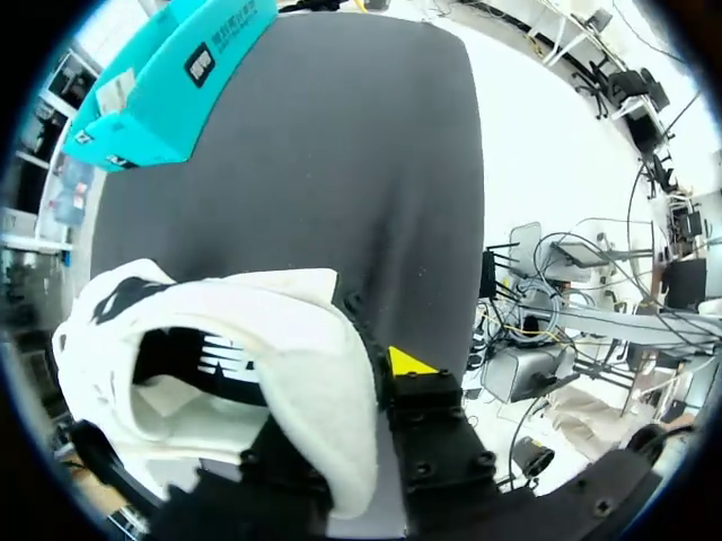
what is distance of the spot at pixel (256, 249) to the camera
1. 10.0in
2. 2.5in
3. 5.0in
1.
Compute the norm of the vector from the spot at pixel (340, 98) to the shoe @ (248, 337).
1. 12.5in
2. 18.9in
1.
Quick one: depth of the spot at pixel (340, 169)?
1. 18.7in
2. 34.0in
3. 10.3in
3.
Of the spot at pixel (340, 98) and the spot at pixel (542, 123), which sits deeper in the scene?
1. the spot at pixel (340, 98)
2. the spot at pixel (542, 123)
2.
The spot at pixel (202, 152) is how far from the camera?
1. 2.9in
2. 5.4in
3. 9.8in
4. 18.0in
3.
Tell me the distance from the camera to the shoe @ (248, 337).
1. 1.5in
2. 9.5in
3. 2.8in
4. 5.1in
3.
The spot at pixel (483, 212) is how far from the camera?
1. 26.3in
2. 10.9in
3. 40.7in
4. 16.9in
2.
